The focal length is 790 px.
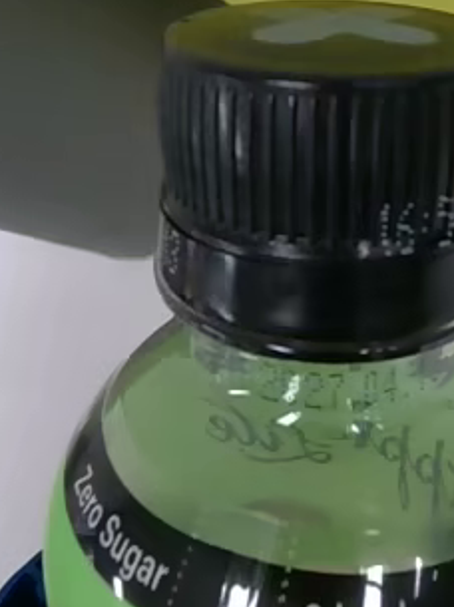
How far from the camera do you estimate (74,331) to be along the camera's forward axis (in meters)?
0.45

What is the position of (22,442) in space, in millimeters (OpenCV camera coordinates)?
(-111, 76, 448)

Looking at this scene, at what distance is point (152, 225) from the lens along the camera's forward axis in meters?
0.37

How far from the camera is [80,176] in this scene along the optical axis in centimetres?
31.9

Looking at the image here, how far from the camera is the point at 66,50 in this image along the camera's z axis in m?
0.27

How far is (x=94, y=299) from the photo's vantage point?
0.44 meters

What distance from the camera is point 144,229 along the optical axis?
1.217ft

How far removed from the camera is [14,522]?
17.09 inches

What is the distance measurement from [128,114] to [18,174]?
0.155 ft

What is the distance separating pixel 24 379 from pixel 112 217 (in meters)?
0.15

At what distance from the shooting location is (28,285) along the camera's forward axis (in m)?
0.48

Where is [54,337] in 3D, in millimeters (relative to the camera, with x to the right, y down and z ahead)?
(-96, 19, 456)

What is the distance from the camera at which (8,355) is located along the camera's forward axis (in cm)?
47.9

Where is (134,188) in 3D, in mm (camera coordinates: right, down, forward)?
(-39, -50, 340)

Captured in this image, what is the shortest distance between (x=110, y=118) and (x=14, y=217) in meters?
0.07
